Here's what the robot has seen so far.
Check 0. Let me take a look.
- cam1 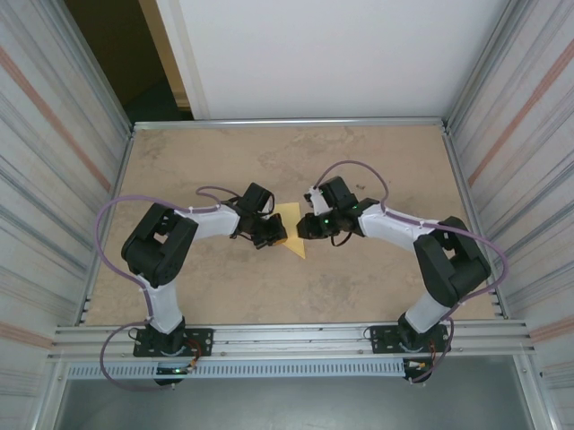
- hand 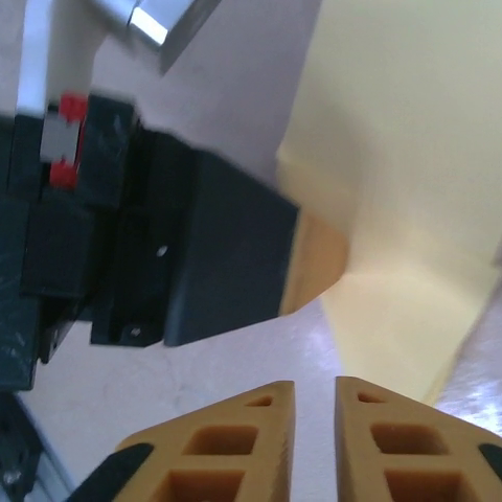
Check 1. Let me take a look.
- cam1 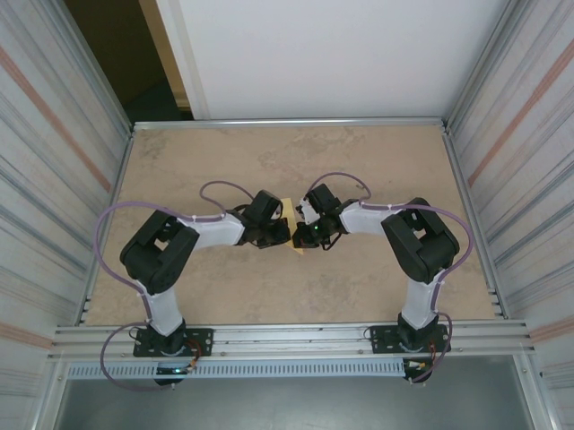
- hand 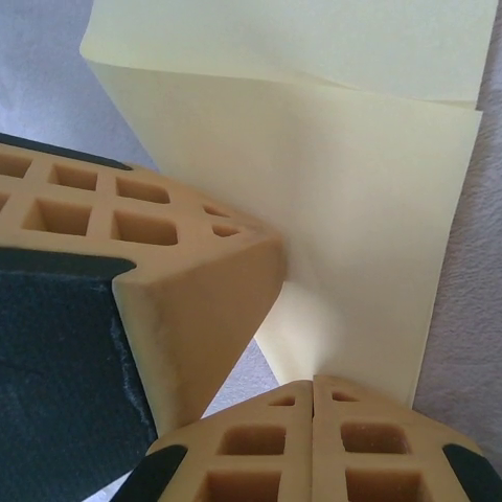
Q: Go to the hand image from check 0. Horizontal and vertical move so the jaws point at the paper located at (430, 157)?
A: 4 cm right and 4 cm up, then it's aligned.
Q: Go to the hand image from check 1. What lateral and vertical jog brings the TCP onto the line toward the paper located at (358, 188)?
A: Move 1 cm right and 5 cm up to align with the paper located at (358, 188).
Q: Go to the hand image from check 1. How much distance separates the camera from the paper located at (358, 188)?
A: That's 7 cm.
